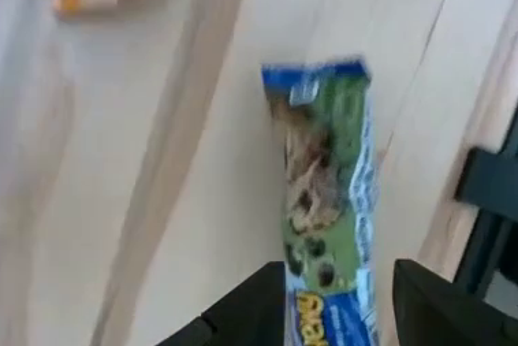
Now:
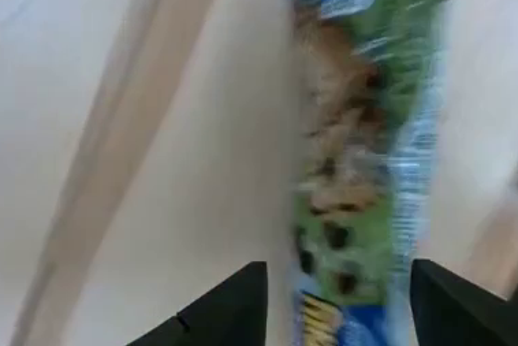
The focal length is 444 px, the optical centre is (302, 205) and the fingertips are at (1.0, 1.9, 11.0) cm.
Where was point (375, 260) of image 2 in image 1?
[344, 260]
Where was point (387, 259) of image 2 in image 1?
[353, 259]
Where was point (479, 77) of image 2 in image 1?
[405, 126]
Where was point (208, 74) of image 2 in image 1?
[216, 142]
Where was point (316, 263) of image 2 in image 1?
[302, 267]
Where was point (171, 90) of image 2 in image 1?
[192, 156]
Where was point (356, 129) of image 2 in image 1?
[318, 174]
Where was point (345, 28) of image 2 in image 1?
[301, 109]
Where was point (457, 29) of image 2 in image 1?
[379, 101]
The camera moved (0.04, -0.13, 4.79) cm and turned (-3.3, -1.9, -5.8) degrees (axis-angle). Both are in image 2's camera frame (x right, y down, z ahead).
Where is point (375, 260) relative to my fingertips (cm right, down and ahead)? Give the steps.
In image 1: (344, 260)
Lens distortion: small
With the camera's turn undone = (344, 260) rotated by (3.3, 1.9, 5.8) degrees = (354, 239)
Disparity in x = 354 - 375 = -21 px
Pixels from centre = 354 - 302 = 52 px
Depth = (focal length * move right - pixels from centre * move ahead) / disparity = (444 * 0.04 - 52 * 4.79) / (-21) = (17.76 - 249.08) / (-21) = -231.32 / (-21) = 11.0 cm
Right of the camera = (x - centre x) * depth / focal length = (375 - 302) * 11.0 / 444 = 1.8 cm
Down from the camera = (y - centre y) * depth / focal length = (260 - 205) * 11.0 / 444 = 1.4 cm
From the fingertips = (right, down, depth) - fingertips = (1.8, 1.4, 11.0) - (1.0, 1.9, 11.0) = (0.8, -0.5, 0.0) cm
Between the fingers? yes
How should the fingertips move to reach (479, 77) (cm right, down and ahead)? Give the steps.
In image 1: (405, 126)
Lens distortion: small
With the camera's turn undone = (405, 126) rotated by (3.3, 1.9, 5.8) degrees = (431, 110)
Disparity in x = 431 - 479 = -48 px
Pixels from centre = 431 - 302 = 129 px
Depth = (focal length * move right - pixels from centre * move ahead) / disparity = (444 * 0.04 - 129 * 4.79) / (-48) = (17.76 - 617.91) / (-48) = -600.15 / (-48) = 12.5 cm
Right of the camera = (x - centre x) * depth / focal length = (479 - 302) * 12.5 / 444 = 5.0 cm
Down from the camera = (y - centre y) * depth / focal length = (77 - 205) * 12.5 / 444 = -3.6 cm
From the fingertips = (right, down, depth) - fingertips = (5.0, -3.6, 12.5) - (1.0, 1.9, 11.0) = (4.0, -5.5, 1.5) cm
Between the fingers? no
